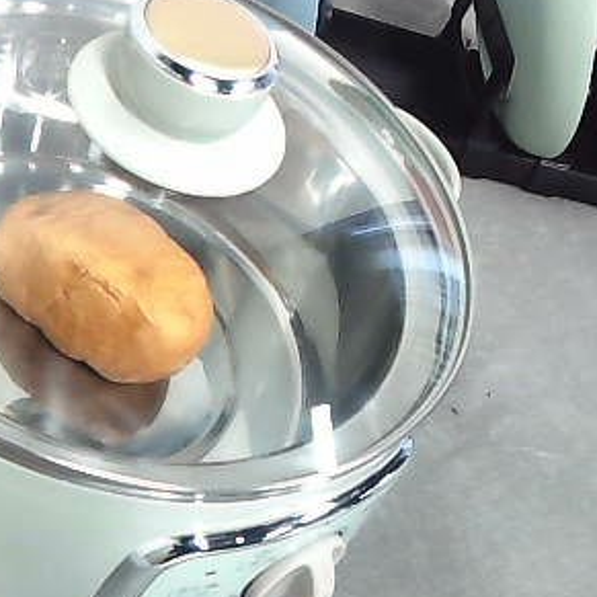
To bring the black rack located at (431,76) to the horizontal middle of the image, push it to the left.
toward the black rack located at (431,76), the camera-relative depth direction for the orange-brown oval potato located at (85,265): farther
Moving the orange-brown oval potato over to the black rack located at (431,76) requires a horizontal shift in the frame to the right.
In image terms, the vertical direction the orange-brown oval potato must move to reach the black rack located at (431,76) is up.
